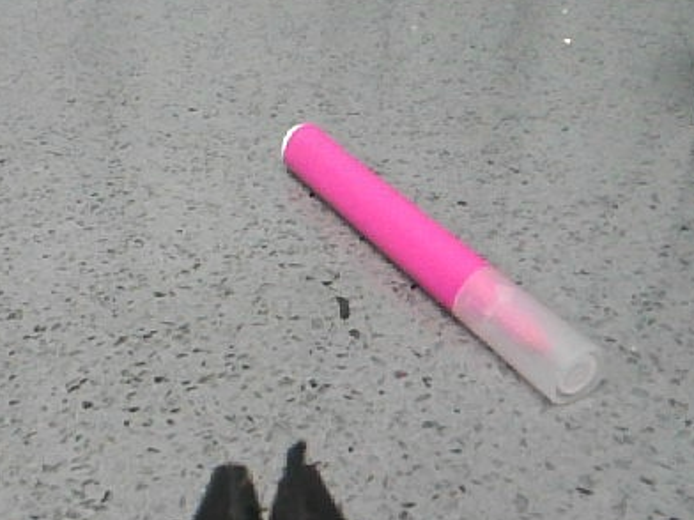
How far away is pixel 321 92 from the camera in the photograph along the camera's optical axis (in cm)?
34.0

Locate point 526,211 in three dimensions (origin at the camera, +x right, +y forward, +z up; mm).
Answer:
(53, 265, 14)

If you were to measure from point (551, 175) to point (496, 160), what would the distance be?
19 millimetres

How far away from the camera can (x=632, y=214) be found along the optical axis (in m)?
0.26

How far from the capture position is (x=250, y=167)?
288mm

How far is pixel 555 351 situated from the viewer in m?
0.20

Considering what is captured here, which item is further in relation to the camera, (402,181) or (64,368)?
(402,181)

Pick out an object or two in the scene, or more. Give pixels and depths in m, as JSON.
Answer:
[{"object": "pen", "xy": [424, 253], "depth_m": 0.223}]

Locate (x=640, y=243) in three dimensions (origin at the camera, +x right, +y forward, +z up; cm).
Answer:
(8.0, 25.0, 0.4)

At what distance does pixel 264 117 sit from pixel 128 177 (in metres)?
0.06

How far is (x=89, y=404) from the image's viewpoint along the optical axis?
19.1 centimetres

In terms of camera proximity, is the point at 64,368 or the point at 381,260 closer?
the point at 64,368

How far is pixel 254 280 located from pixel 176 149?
86 millimetres

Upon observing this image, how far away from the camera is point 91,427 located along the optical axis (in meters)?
0.18

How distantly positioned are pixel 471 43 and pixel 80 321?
232 mm

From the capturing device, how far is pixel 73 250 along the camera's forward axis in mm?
243

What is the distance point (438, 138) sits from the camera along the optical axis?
30.6 cm

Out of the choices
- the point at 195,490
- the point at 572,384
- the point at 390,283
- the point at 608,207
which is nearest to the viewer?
the point at 195,490
